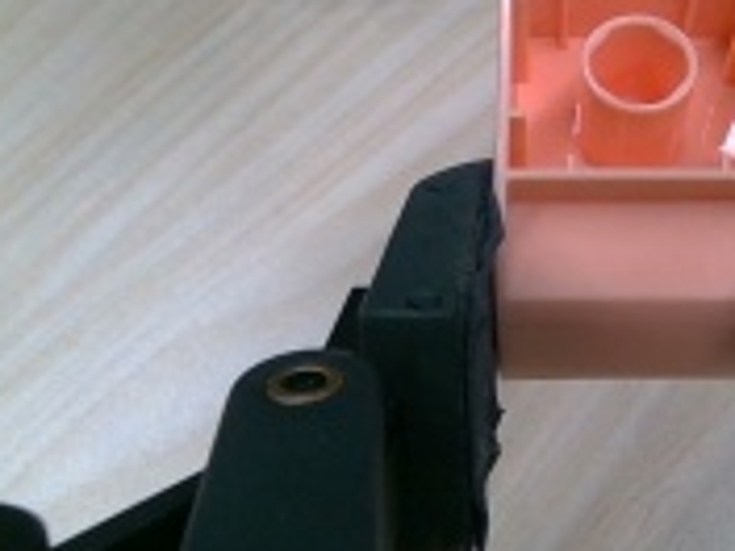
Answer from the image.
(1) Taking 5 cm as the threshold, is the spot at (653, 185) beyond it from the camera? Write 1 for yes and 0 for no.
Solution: 1
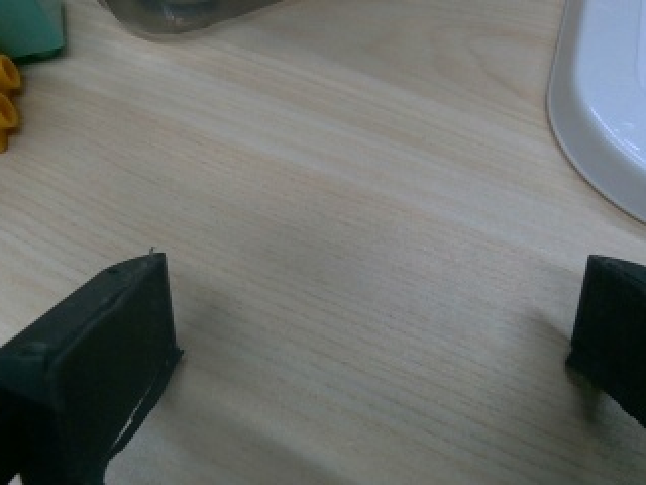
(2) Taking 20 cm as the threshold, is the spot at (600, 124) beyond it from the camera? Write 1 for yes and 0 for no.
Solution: 0
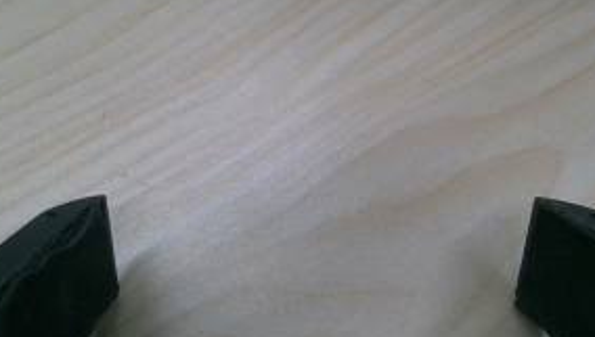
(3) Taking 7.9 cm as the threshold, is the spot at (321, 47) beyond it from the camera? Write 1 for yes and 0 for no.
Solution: 1
